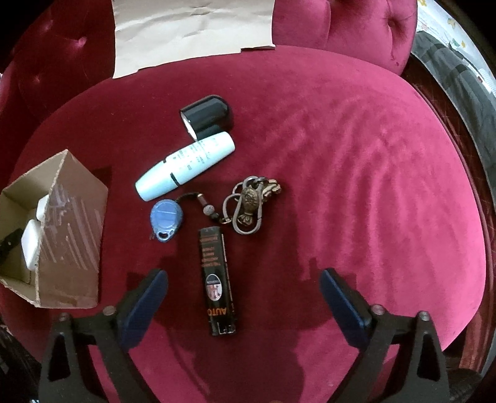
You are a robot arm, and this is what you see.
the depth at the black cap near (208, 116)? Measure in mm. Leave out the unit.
141
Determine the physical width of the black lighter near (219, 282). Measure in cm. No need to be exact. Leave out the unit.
2
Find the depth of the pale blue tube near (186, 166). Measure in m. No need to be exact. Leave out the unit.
0.14
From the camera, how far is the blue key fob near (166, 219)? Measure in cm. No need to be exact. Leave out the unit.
14
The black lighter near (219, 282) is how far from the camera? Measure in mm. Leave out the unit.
124
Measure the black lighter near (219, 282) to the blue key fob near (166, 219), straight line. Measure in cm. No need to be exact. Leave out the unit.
6
